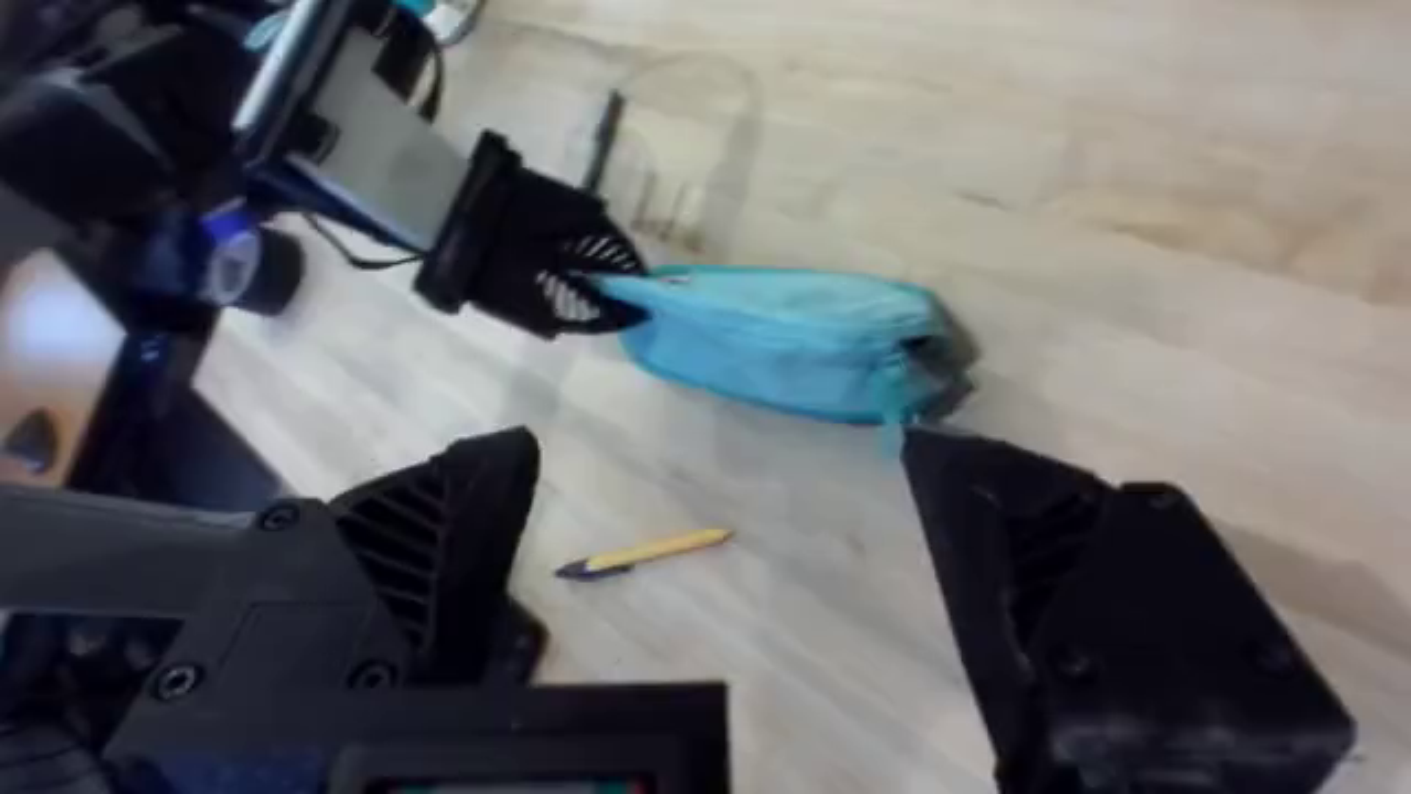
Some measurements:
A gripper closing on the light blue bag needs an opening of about 8 cm.
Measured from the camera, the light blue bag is 41 cm away.
